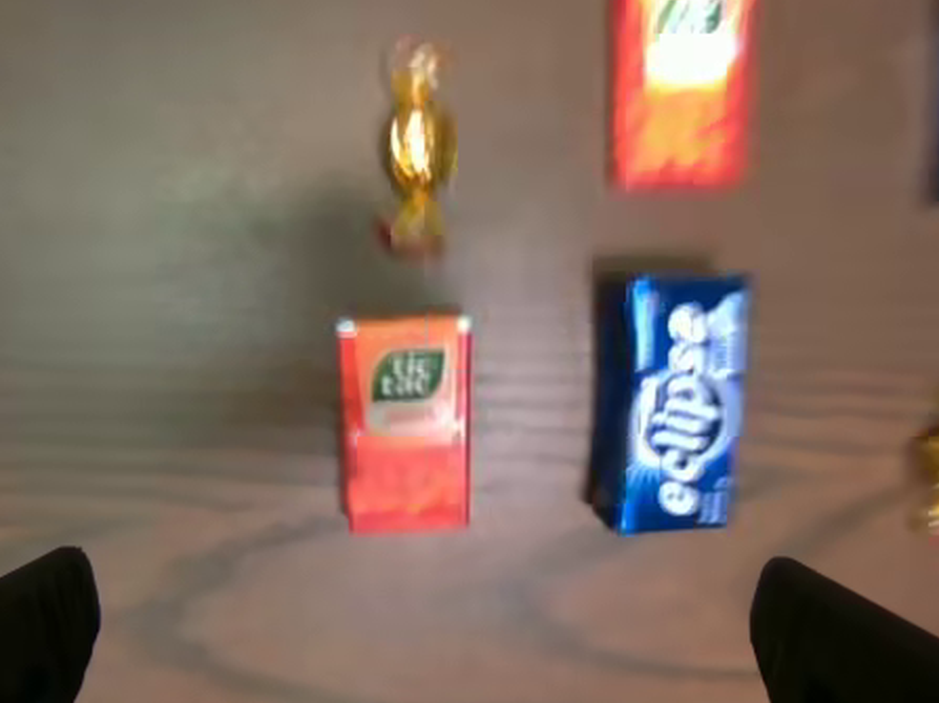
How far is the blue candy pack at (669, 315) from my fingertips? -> 122 mm
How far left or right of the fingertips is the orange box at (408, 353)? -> 7 mm left
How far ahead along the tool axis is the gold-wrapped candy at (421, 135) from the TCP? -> 122 mm
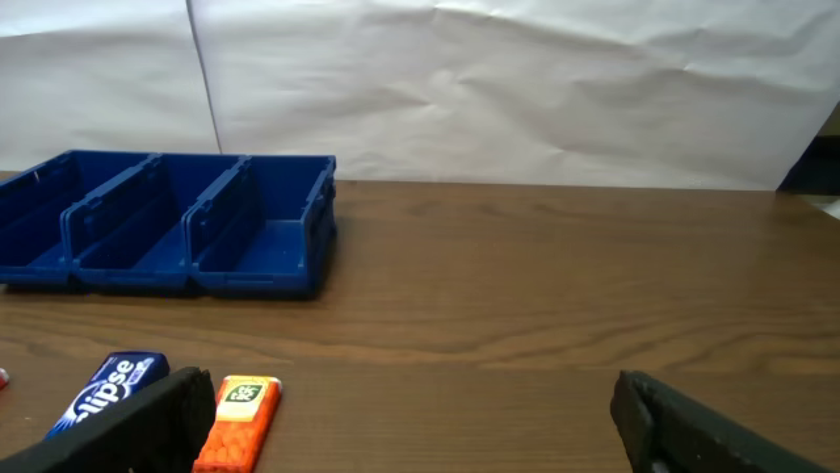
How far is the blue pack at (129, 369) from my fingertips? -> 272 mm
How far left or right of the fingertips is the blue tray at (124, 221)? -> 286 mm left
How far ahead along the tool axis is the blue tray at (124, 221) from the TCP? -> 288 mm
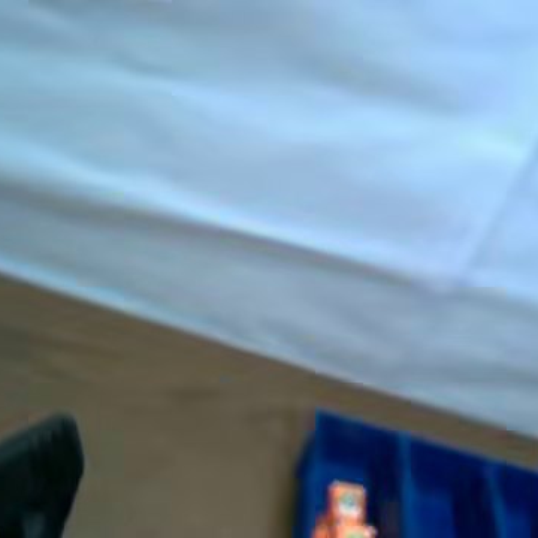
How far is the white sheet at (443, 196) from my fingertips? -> 416 mm
